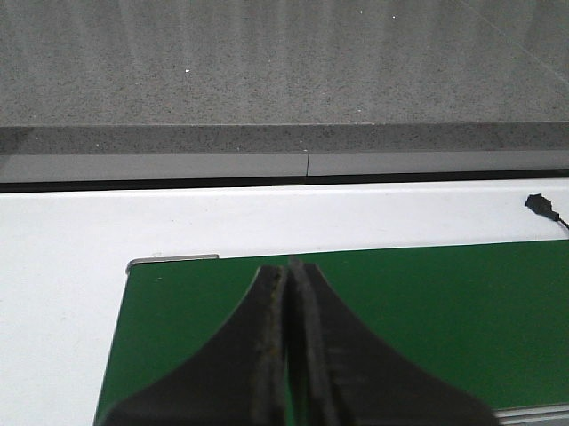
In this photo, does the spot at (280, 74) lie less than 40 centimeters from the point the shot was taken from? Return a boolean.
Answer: False
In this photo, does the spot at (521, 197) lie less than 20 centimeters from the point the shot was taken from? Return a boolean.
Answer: False
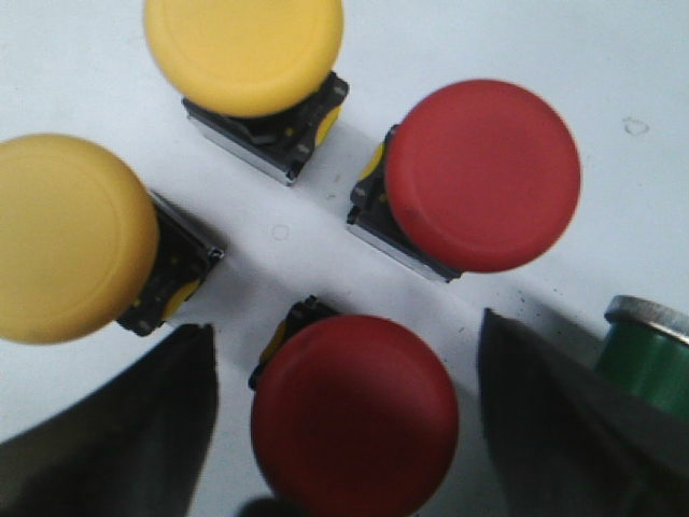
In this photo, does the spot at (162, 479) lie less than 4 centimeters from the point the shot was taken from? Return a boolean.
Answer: False
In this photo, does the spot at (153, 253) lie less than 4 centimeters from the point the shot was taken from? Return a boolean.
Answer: False
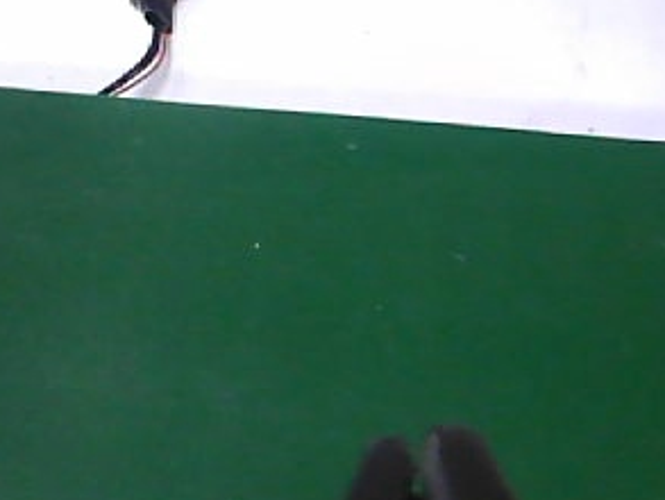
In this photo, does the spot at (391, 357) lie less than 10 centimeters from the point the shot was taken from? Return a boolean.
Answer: False
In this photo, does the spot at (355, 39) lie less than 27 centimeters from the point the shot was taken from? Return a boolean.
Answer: False
